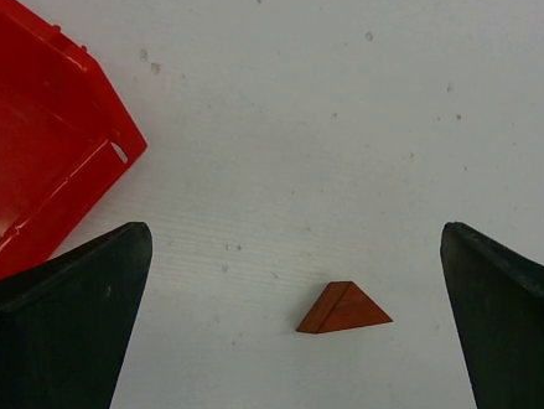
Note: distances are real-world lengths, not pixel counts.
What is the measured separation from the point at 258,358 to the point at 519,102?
35.4 centimetres

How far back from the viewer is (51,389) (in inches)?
3.96

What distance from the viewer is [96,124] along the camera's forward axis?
268 millimetres

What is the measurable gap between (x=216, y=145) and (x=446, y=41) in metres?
0.252

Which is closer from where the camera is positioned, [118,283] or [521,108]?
[118,283]

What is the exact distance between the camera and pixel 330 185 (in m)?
0.356

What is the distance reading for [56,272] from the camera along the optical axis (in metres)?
0.106

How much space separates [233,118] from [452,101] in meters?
0.211

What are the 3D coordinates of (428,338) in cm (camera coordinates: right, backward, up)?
(11.9, -36.4, -10.3)

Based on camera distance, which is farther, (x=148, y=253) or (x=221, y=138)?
(x=221, y=138)

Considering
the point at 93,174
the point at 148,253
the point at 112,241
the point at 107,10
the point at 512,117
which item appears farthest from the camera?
the point at 512,117

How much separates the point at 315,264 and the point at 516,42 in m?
0.334

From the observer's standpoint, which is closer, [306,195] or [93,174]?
[93,174]

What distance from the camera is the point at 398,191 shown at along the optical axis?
379mm

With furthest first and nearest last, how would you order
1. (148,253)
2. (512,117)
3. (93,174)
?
(512,117)
(93,174)
(148,253)

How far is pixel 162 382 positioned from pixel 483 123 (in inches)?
13.56

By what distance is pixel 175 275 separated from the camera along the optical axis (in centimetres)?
30.4

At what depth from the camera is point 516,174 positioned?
1.428ft

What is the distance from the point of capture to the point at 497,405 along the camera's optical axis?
10.5 cm

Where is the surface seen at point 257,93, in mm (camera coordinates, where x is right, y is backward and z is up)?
(-10, -346, 80)

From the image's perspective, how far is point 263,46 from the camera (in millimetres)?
355

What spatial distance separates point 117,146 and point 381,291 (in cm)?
21.0

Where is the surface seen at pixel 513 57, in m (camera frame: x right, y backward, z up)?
(0.248, -0.465, 0.150)
